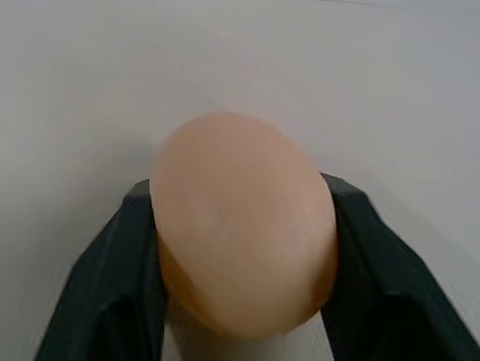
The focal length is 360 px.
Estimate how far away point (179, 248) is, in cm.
6.5
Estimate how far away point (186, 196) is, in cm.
6.7
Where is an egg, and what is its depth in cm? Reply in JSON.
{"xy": [245, 218], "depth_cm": 6.3}
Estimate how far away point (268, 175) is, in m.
0.067
